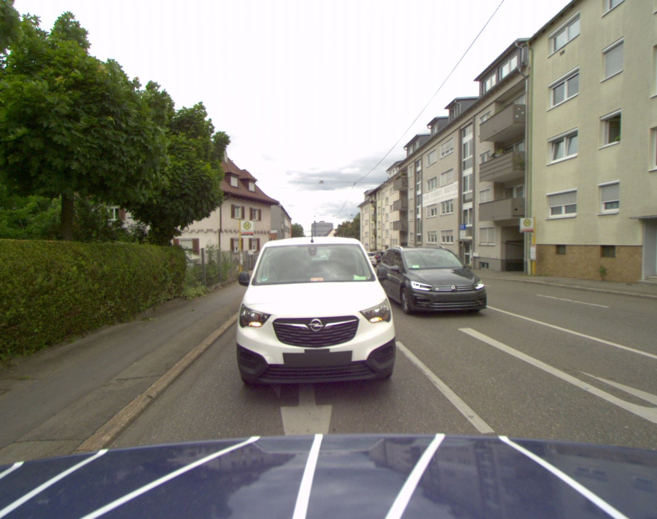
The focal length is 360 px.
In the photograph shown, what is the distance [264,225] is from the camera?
1418 inches

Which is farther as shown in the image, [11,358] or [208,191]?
[208,191]

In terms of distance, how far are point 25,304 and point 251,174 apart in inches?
1245

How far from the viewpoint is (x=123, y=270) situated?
7.00m

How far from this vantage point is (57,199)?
5.29 metres

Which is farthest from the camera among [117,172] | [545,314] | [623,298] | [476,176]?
[476,176]

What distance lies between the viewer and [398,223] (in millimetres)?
48072

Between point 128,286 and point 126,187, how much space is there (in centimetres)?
205

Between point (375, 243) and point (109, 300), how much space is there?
6245 centimetres

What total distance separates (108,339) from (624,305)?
13512mm

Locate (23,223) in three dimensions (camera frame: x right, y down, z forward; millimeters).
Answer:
(-7839, -927, 8975)

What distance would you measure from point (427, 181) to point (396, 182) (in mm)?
9934

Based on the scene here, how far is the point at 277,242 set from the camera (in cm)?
5594

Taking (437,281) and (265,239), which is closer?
(437,281)

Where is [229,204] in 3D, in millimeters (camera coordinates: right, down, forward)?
(-8408, -4614, 29842)

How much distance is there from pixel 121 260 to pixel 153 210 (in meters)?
2.38

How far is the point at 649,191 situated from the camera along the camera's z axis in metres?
14.0

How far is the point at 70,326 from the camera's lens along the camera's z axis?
216 inches

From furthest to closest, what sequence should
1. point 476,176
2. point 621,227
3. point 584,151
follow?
point 476,176 → point 584,151 → point 621,227

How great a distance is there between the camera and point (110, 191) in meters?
5.79

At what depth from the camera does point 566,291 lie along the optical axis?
14.9m

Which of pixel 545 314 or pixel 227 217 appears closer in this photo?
pixel 545 314

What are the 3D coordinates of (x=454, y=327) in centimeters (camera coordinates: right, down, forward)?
(262, 141, 763)
